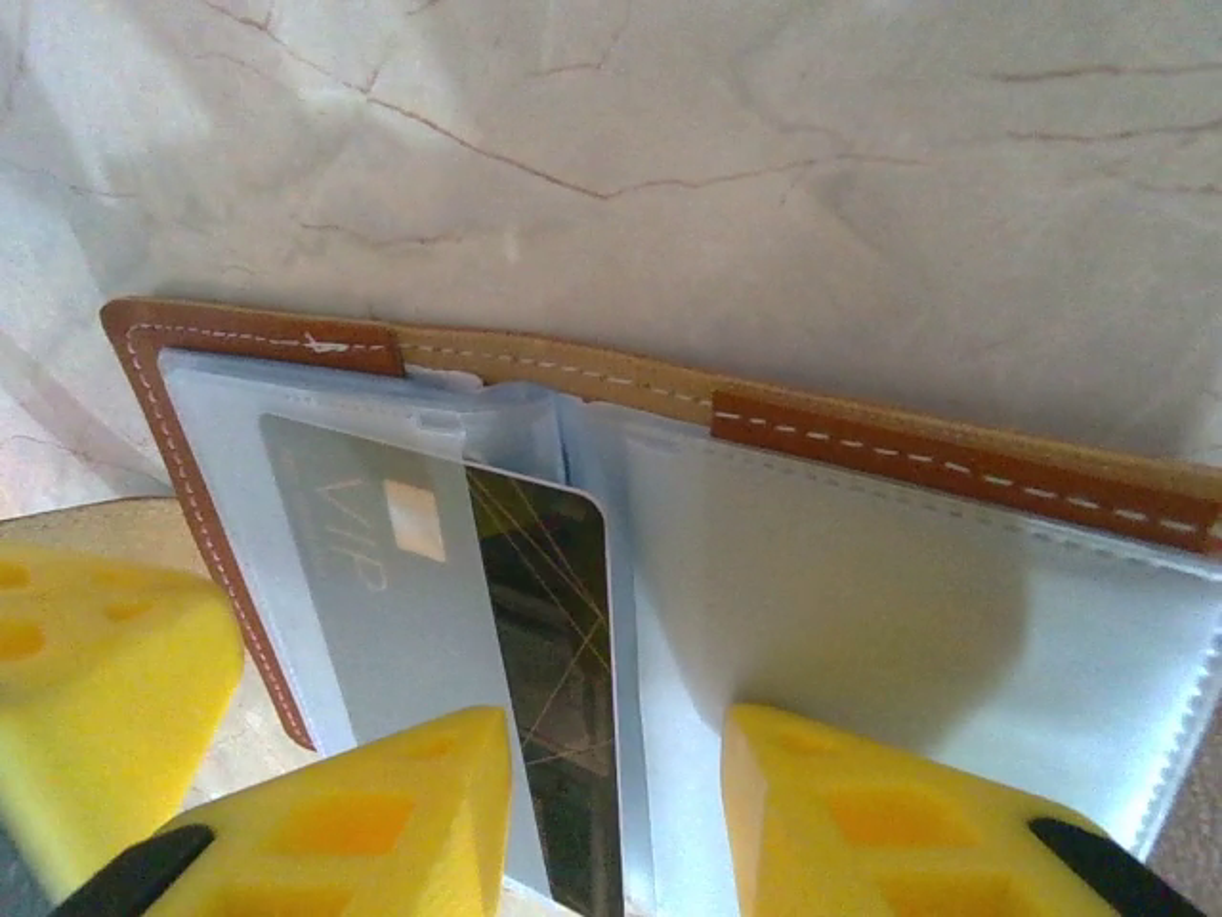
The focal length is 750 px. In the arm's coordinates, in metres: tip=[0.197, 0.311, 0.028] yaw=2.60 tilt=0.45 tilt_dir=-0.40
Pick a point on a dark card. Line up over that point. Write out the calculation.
Dark card: at (545, 631)
Spot straight below the gripper: (632, 712)
Gap right in the image ≈ -0.012 m
Gap up in the image ≈ 0.010 m
Image right, in the arm's axes = (cos(yaw), sin(yaw)) = (cos(2.60), sin(2.60)) = (-0.857, 0.516)
Image up, in the arm's axes = (-sin(yaw), cos(yaw)) = (-0.516, -0.857)
Move = gap right × image right + gap up × image up = -0.012 × (-0.857, 0.516) + 0.010 × (-0.516, -0.857) = (0.005, -0.015) m
Target = tip + move = (0.197, 0.311) + (0.005, -0.015) = (0.202, 0.296) m
Distance to move = √(0.005² + (-0.015)²) = 0.016 m
Already lined up (within 0.02 m)? 0.016 < 0.02, so yes
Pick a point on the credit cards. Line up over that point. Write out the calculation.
Credit cards: at (392, 554)
Spot straight below the gripper: (632, 712)
Gap right in the image ≈ -0.037 m
Gap up in the image ≈ 0.014 m
Image right, in the arm's axes = (cos(yaw), sin(yaw)) = (cos(2.60), sin(2.60)) = (-0.857, 0.516)
Image up, in the arm's axes = (-sin(yaw), cos(yaw)) = (-0.516, -0.857)
Move = gap right × image right + gap up × image up = -0.037 × (-0.857, 0.516) + 0.014 × (-0.516, -0.857) = (0.024, -0.031) m
Target = tip + move = (0.197, 0.311) + (0.024, -0.031) = (0.221, 0.280) m
Distance to move = √(0.024² + (-0.031)²) = 0.039 m
Already lined up (within 0.02 m)? 0.039 ≥ 0.02, so no
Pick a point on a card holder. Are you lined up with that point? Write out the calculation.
Card holder: at (230, 344)
Spot straight below the gripper: (632, 712)
Gap right in the image ≈ -0.066 m
Gap up in the image ≈ 0.038 m
Image right, in the arm's axes = (cos(yaw), sin(yaw)) = (cos(2.60), sin(2.60)) = (-0.857, 0.516)
Image up, in the arm's axes = (-sin(yaw), cos(yaw)) = (-0.516, -0.857)
Move = gap right × image right + gap up × image up = -0.066 × (-0.857, 0.516) + 0.038 × (-0.516, -0.857) = (0.037, -0.067) m
Target = tip + move = (0.197, 0.311) + (0.037, -0.067) = (0.234, 0.244) m
Distance to move = √(0.037² + (-0.067)²) = 0.077 m
Lined up (within 0.02 m)? 0.077 ≥ 0.02, so no
